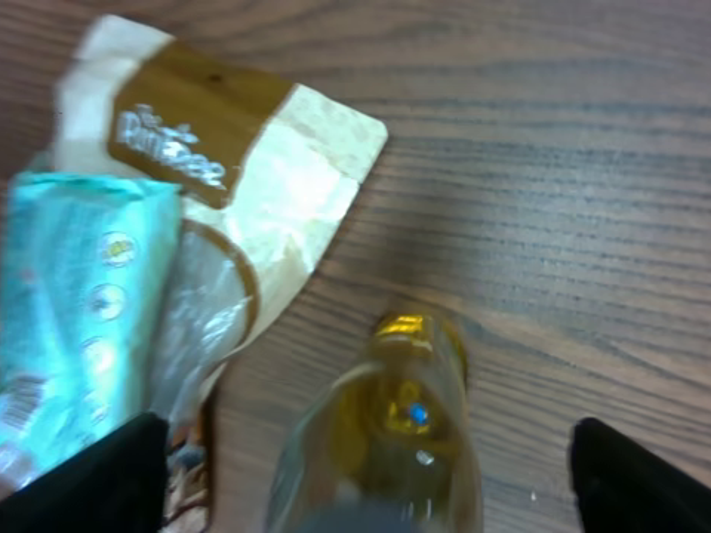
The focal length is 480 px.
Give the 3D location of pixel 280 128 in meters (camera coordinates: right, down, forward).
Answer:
(-0.029, -0.055, 0.193)

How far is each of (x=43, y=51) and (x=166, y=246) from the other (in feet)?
0.50

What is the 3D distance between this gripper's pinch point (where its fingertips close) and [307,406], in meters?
0.14

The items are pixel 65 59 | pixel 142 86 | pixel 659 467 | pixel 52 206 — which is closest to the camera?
pixel 659 467

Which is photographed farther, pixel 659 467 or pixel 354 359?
pixel 354 359

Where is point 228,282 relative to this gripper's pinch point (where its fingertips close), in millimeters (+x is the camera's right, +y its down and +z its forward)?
(-56, -28, 101)

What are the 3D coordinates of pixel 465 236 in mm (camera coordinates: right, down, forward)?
(50, -14, 212)

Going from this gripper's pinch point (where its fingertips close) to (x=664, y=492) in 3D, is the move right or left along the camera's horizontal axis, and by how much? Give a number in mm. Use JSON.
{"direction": "right", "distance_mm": 37}

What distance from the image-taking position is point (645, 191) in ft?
0.65

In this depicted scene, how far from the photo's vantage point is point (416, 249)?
21.7cm

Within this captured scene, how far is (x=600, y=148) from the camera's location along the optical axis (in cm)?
20.0

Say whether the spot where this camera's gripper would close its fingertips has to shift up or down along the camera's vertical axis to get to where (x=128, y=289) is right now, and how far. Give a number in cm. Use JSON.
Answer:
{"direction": "up", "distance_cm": 2.6}

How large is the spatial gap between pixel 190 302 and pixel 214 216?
0.117ft

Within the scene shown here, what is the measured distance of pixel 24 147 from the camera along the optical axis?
10.05 inches

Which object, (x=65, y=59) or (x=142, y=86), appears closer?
(x=142, y=86)

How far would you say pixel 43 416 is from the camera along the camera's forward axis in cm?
19.9

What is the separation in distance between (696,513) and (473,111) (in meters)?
0.18

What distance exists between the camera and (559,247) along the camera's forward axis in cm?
20.4

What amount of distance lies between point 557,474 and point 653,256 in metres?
0.10

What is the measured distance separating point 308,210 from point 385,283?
5.2cm

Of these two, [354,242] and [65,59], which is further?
[65,59]

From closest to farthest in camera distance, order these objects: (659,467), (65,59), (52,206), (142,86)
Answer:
(659,467) < (52,206) < (142,86) < (65,59)

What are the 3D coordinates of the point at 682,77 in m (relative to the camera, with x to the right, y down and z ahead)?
(0.138, -0.080, 0.193)

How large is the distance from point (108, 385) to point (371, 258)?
0.378 feet

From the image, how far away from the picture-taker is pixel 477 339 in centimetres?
21.2

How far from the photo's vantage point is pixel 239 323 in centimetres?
19.8

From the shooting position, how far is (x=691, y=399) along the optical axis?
0.19 metres
